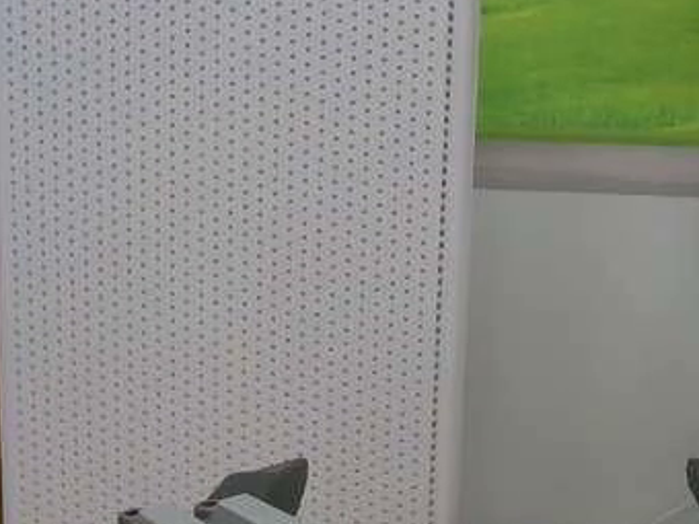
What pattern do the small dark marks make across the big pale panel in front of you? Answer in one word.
Dots
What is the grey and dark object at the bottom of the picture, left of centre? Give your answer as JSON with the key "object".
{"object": "part of a gripper"}
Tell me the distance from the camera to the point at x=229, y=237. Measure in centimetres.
Approximately 94.5 cm
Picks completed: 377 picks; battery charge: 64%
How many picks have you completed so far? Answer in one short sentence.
I have completed 377 picks so far.
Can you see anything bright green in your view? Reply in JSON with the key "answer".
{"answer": "yes"}
